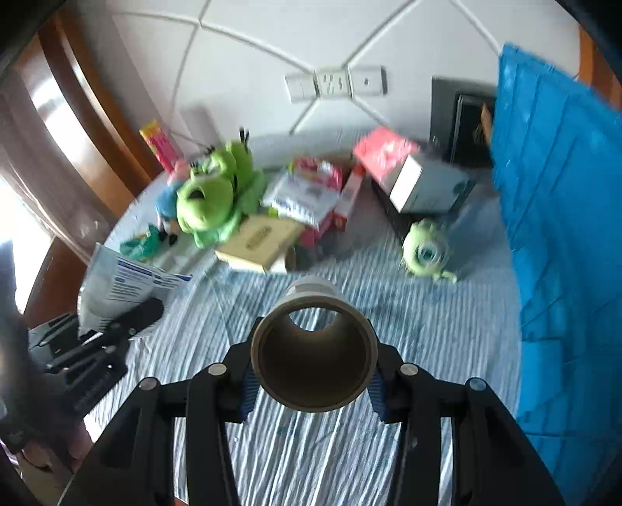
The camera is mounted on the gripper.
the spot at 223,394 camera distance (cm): 6.8
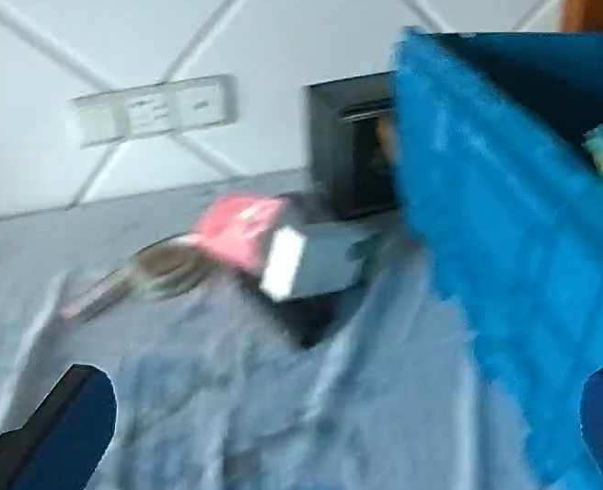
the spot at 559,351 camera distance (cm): 33.6
